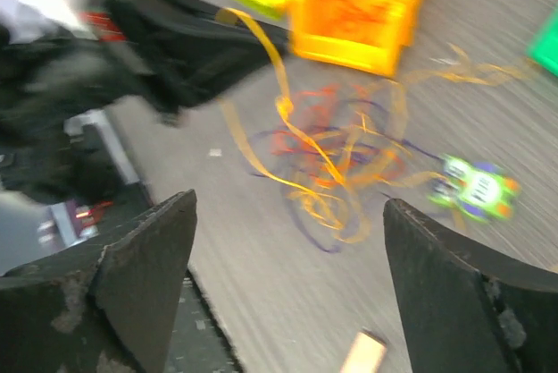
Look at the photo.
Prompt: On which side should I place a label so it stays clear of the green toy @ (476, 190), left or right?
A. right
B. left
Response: B

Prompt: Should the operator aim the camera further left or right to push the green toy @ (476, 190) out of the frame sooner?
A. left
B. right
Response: A

